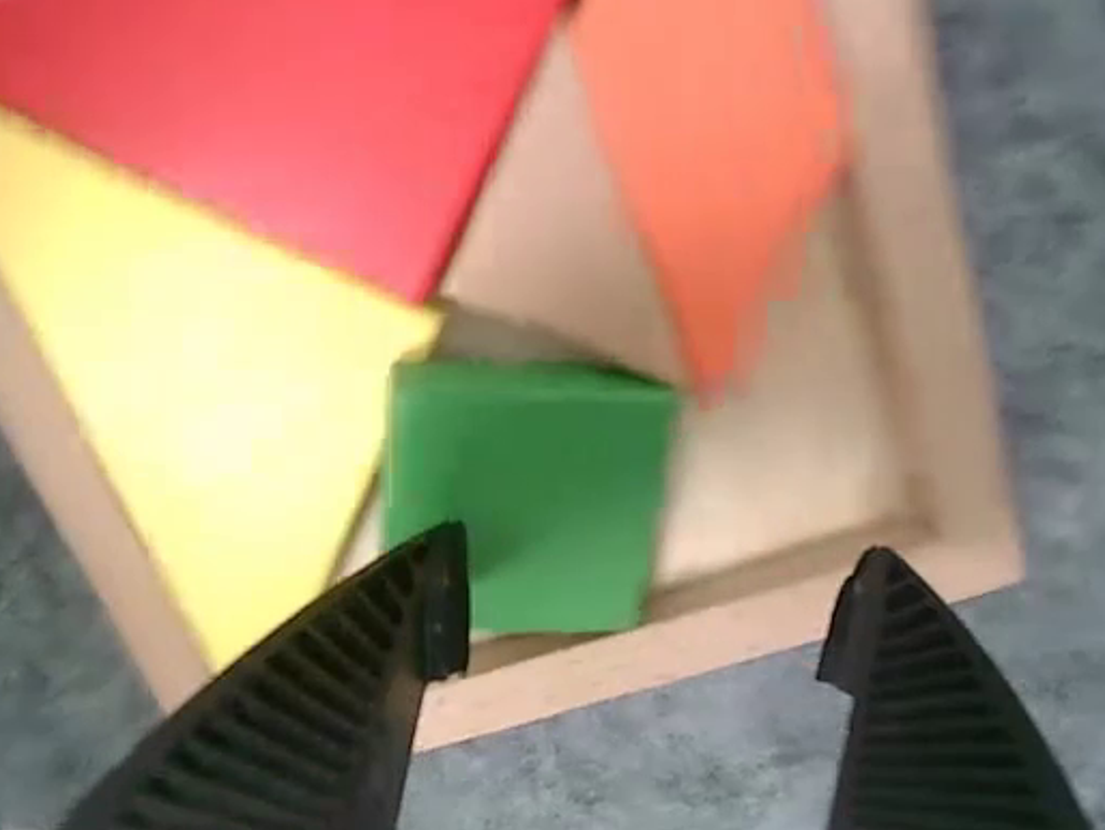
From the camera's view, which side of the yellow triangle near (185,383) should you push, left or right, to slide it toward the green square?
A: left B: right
A
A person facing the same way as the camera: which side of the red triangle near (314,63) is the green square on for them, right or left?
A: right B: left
A
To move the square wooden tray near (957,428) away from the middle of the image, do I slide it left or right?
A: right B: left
A
